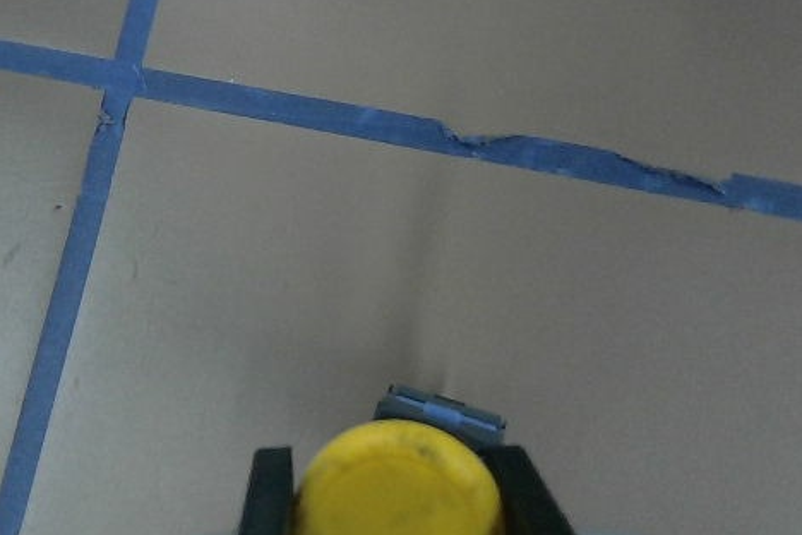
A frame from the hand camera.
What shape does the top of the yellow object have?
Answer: The top of the yellow object is round.
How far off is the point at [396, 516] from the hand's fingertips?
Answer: 1.9 cm
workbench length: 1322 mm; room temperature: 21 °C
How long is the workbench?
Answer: The workbench is 1322 mm long.
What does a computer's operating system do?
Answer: It manages the computer's hardware and lets other programs run on it.
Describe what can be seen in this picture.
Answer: A round yellow object sits between dark gripper fingers at the bottom, with a small dark and blue item just beyond it, above a plain greyish surface marked with crossing strips of blue tape.
